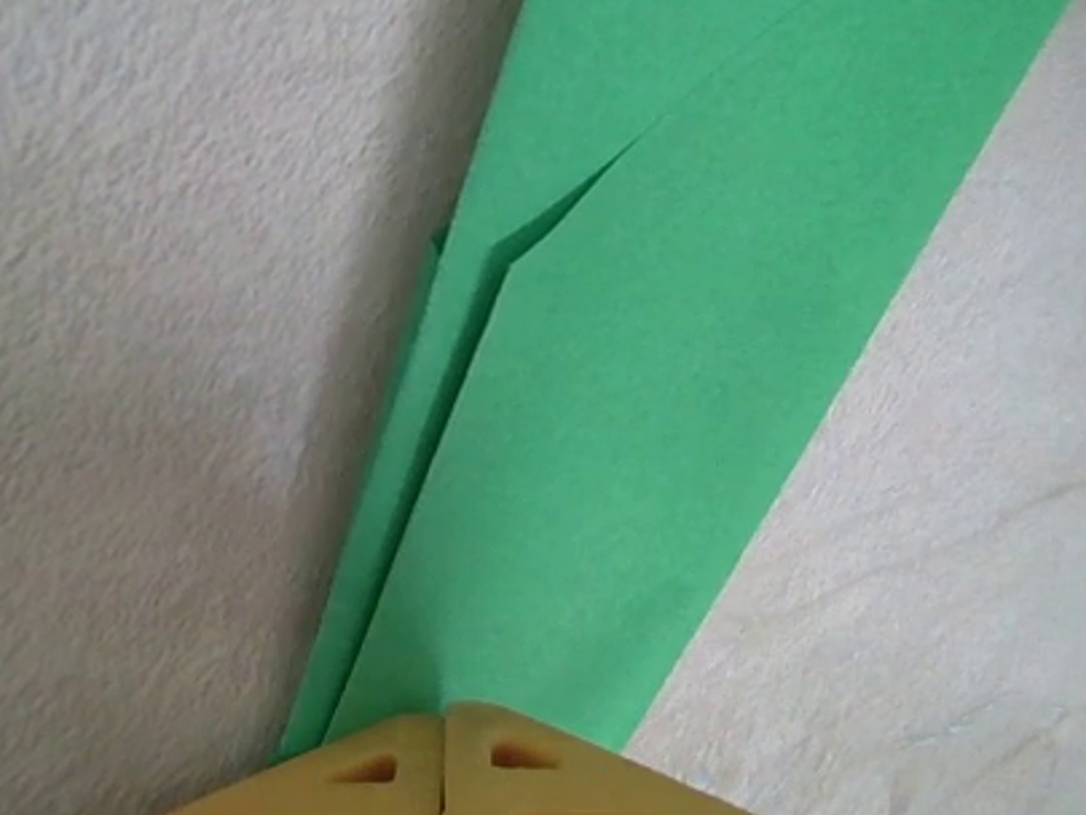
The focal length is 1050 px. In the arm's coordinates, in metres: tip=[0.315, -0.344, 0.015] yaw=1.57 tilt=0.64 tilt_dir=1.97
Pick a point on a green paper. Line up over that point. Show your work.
Green paper: pixel (671, 341)
Going straight down, the gripper lands at: (427, 749)
Gap right in the image ≈ 0.024 m
Gap up in the image ≈ 0.036 m
Image right, in the arm's axes = (cos(yaw), sin(yaw)) = (cos(1.57), sin(1.57)) = (0.001, 1.000)
Image up, in the arm's axes = (-sin(yaw), cos(yaw)) = (-1.000, 0.001)
Move = gap right × image right + gap up × image up = 0.024 × (0.001, 1.000) + 0.036 × (-1.000, 0.001) = (-0.036, 0.024) m
New position = tip + move = (0.315, -0.344) + (-0.036, 0.024) = (0.279, -0.320) m
Distance to move = √((-0.036)² + 0.024²) = 0.043 m
Lined up already (within 0.02 m)? 0.043 ≥ 0.02, so no
